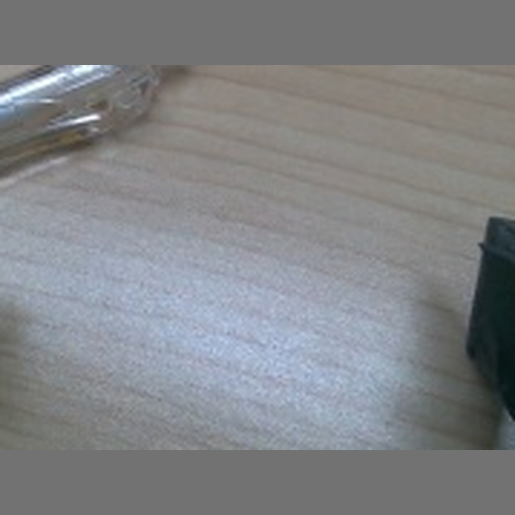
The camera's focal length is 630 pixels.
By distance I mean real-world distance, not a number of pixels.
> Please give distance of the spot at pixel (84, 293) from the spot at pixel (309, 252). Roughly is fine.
approx. 39 millimetres
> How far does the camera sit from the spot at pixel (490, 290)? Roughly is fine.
approx. 88 millimetres
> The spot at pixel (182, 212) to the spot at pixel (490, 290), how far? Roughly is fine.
approx. 51 millimetres
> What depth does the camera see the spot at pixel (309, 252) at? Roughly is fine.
approx. 111 millimetres
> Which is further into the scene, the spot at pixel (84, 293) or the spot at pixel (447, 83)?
the spot at pixel (447, 83)
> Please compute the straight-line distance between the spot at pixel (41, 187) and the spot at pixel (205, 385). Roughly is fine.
approx. 46 millimetres
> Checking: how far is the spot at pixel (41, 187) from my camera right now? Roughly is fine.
approx. 110 millimetres
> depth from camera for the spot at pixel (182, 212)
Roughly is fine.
approx. 111 millimetres
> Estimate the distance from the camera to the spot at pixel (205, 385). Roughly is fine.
approx. 100 millimetres
